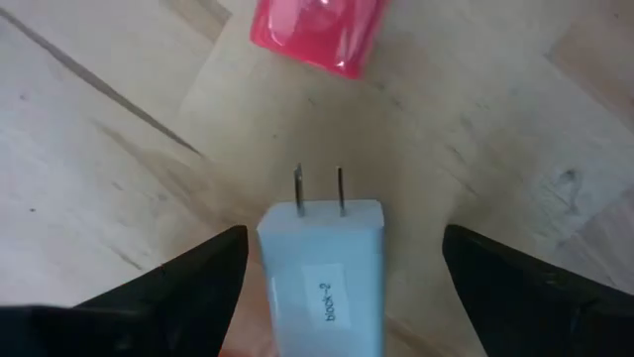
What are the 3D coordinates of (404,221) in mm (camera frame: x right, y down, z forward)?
(27, 13, 103)

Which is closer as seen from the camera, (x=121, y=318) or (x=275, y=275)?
(x=121, y=318)

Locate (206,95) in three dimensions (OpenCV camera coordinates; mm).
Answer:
(-35, -26, 98)

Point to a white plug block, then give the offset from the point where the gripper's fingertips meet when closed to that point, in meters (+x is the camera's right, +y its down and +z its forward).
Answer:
[322, 263], offset (-0.009, 0.003, -0.025)

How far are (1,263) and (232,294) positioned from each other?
10.9cm

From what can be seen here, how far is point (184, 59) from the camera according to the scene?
0.315 ft

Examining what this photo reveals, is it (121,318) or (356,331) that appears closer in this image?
(121,318)

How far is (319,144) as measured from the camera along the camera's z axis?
0.324ft

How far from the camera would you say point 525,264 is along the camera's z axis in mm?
75

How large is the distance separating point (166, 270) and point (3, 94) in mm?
93

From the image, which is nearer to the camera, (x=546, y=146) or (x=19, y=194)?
(x=546, y=146)

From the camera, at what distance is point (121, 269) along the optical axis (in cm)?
12.1

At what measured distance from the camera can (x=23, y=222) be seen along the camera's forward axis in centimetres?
12.1

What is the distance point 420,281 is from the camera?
10.8cm

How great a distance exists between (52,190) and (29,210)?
14mm

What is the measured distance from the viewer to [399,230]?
104 millimetres

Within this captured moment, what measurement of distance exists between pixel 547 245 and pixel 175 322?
10.7 centimetres

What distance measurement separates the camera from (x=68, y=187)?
114 millimetres
